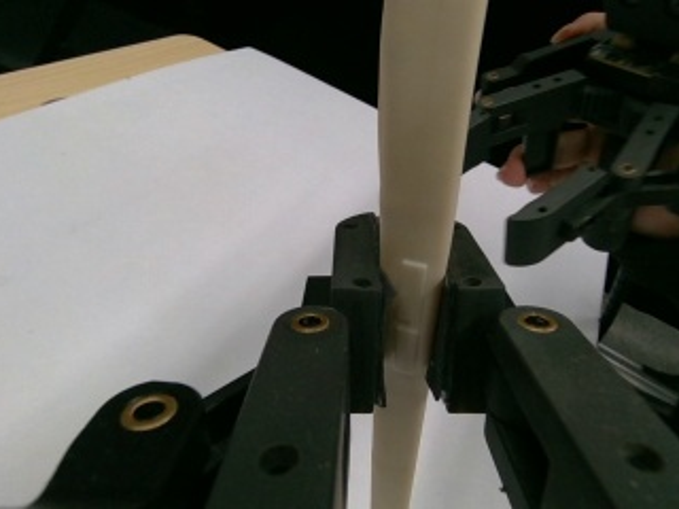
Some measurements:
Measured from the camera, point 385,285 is 89 mm away.
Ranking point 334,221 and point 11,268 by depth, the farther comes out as point 334,221.
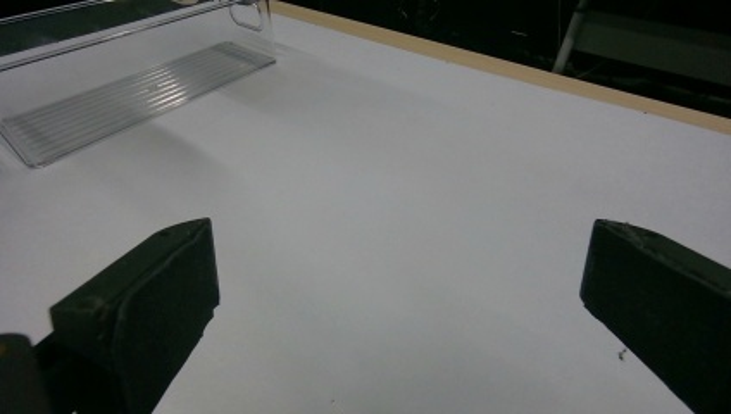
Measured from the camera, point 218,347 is 182 mm away.
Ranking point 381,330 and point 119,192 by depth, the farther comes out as point 119,192.
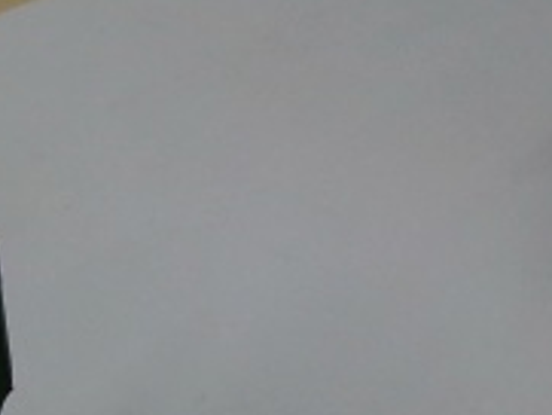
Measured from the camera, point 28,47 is 404 mm away.
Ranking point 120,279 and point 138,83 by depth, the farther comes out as point 138,83.
